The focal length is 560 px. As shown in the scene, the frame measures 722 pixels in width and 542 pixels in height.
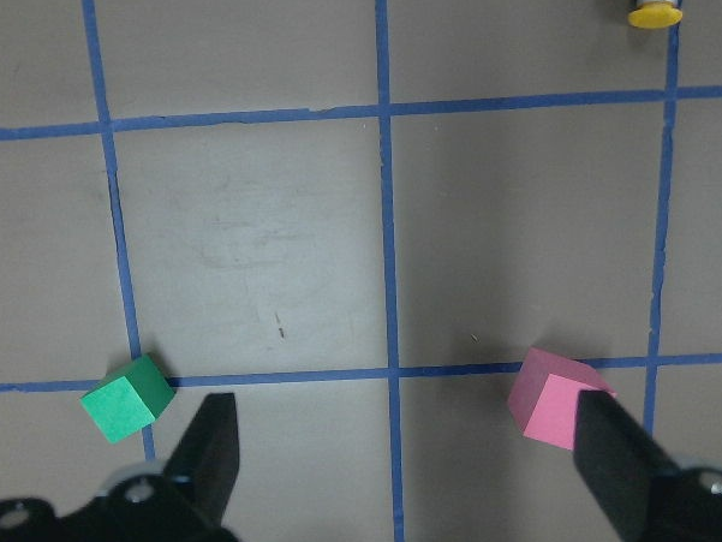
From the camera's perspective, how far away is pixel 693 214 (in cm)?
48.8

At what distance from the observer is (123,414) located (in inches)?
19.26

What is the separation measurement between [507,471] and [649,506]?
47.3cm

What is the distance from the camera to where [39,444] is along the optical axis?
54.9 cm

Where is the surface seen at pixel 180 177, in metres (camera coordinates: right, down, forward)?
(-0.156, -0.081, 0.488)

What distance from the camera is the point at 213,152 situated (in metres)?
0.483

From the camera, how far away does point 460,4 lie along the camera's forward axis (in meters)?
0.453

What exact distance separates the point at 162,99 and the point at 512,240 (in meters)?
0.324

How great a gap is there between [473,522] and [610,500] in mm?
484

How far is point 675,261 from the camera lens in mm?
497

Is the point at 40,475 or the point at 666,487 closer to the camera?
the point at 666,487

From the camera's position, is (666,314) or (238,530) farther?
(238,530)

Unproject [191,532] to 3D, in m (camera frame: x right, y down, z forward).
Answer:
(-0.025, 0.038, 0.082)

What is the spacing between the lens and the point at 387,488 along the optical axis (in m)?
0.553

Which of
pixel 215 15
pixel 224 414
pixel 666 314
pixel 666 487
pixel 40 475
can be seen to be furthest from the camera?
pixel 40 475

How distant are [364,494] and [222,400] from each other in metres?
0.459

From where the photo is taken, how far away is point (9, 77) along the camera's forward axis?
1.548 ft

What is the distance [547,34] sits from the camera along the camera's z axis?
0.457 meters

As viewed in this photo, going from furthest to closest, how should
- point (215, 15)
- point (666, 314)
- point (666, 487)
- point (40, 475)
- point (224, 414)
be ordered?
point (40, 475) → point (666, 314) → point (215, 15) → point (224, 414) → point (666, 487)

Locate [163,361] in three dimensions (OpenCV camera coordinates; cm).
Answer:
(-18.4, 8.4, 52.7)

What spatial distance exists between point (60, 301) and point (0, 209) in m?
0.095

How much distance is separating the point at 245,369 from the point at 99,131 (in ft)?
0.806

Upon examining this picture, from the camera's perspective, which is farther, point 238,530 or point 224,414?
point 238,530
